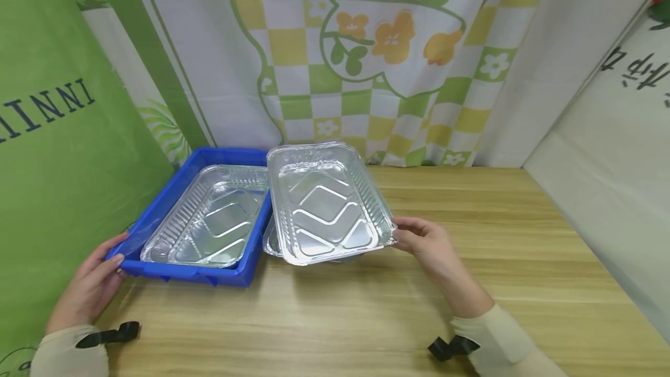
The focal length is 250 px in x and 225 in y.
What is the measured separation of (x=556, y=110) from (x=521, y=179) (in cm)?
20.9

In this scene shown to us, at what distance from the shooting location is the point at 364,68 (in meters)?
0.547

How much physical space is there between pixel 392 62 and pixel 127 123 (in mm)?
584

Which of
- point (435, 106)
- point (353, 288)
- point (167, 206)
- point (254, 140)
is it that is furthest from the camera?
point (254, 140)

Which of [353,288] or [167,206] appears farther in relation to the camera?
[167,206]

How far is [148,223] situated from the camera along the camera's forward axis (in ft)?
1.675

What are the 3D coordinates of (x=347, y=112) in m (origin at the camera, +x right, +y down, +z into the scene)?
(0.042, -0.207, 0.625)

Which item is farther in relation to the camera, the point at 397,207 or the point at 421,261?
the point at 397,207

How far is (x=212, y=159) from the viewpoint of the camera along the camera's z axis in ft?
2.254

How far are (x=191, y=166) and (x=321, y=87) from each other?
0.388 meters

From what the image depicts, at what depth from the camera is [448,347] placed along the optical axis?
1.195 feet

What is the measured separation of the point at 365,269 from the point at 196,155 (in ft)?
1.720

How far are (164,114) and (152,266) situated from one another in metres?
0.450

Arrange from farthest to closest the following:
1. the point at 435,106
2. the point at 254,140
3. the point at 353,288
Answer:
the point at 254,140 > the point at 435,106 > the point at 353,288

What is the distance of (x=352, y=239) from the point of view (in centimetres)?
48.5

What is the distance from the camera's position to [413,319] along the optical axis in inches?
17.32

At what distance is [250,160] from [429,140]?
1.650 feet

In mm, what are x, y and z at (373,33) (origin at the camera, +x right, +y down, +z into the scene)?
(83, -333, 489)

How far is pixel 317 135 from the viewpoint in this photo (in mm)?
683

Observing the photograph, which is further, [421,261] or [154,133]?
[154,133]

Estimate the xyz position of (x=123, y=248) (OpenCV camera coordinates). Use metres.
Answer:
(-0.377, 0.121, 0.459)

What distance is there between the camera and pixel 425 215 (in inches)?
24.18

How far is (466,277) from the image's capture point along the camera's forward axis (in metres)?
0.362
